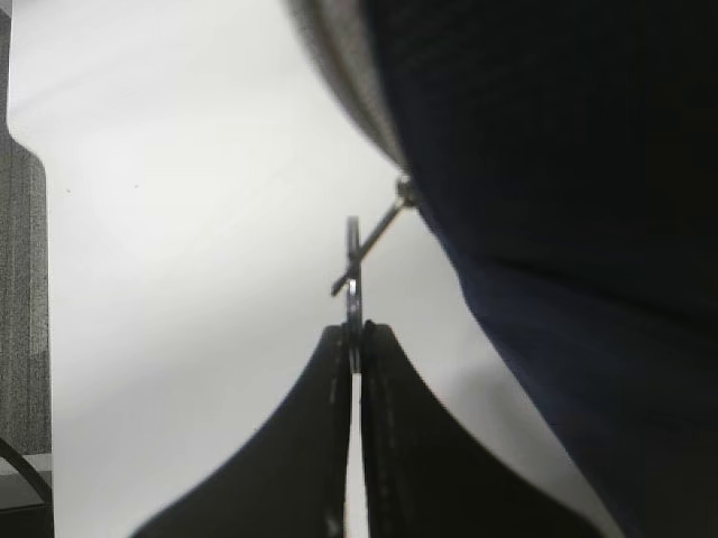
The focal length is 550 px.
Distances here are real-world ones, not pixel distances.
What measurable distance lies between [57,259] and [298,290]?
12.3 centimetres

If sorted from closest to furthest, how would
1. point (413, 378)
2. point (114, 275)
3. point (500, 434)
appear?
point (413, 378)
point (500, 434)
point (114, 275)

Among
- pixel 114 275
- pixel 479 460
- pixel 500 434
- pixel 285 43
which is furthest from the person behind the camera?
pixel 285 43

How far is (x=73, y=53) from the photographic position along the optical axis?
1.109ft

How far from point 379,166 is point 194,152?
0.095m

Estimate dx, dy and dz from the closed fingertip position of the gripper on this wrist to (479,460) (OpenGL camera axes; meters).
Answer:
(0.016, -0.002, 0.050)

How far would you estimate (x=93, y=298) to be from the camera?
0.234 m

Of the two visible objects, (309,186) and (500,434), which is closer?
(500,434)

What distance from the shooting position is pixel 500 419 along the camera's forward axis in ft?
0.545

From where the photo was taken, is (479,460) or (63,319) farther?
(63,319)

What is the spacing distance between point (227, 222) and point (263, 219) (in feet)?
0.055

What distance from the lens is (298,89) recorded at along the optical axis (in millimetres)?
265

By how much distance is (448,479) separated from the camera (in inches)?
2.61

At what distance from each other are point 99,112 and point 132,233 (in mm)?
94

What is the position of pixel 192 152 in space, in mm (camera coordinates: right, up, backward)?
(-81, 46, -263)

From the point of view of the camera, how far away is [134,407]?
0.203 metres

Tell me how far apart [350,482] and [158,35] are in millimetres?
273

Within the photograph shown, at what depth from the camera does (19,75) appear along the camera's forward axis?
1.123ft

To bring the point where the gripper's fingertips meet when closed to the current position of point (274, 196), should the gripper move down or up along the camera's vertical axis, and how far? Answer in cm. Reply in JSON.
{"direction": "up", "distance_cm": 4.8}

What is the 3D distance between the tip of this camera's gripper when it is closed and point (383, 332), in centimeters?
1.3

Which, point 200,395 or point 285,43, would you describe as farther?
point 285,43

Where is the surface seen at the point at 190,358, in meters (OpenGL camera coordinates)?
(-0.064, -0.041, -0.207)

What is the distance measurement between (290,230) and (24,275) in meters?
1.350

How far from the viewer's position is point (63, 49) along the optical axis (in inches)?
13.53

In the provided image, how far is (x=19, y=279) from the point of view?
4.336 feet

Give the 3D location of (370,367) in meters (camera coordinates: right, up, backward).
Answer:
(0.002, -0.021, -0.097)

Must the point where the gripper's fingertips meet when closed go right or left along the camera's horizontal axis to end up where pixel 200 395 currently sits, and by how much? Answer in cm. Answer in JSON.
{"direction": "left", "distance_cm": 5.7}
